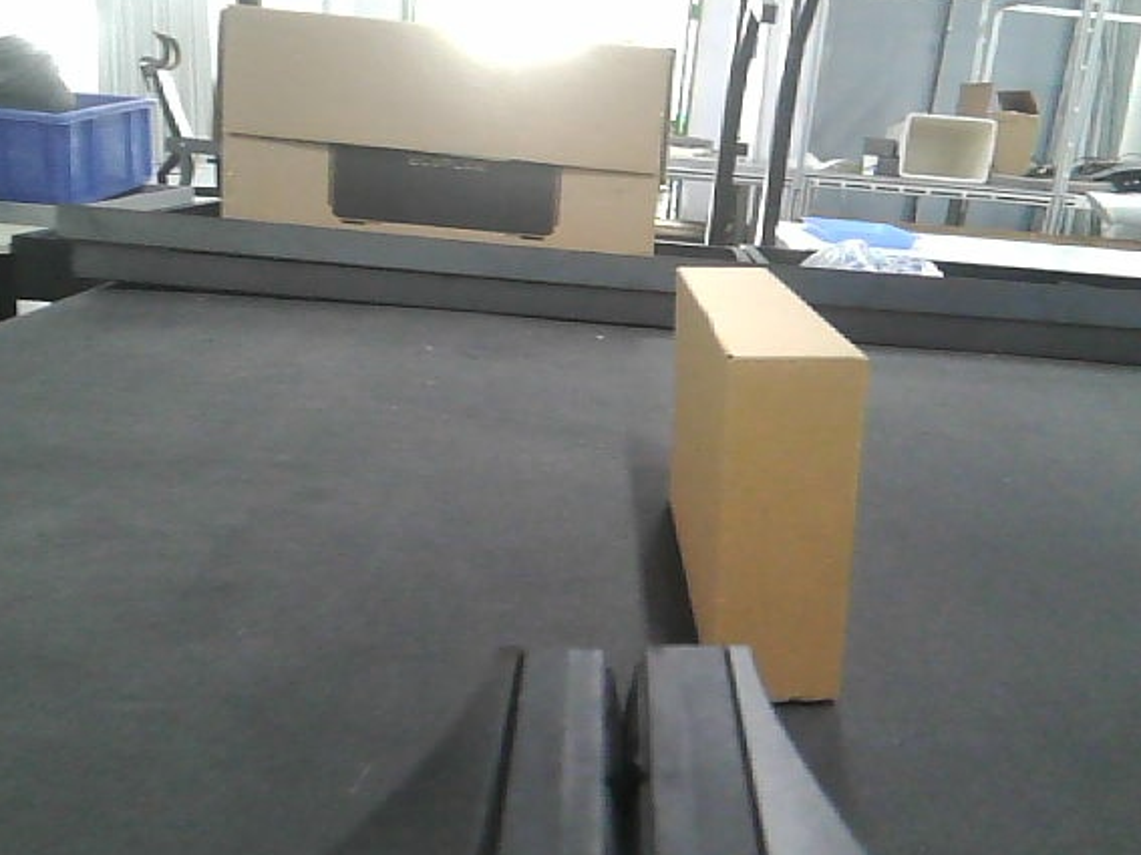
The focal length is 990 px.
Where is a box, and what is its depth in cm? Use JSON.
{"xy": [393, 131], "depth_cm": 101.4}
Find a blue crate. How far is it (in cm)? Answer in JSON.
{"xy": [89, 151], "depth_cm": 169.3}
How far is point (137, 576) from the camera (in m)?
0.474
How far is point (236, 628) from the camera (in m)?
0.437
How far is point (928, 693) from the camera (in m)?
0.443
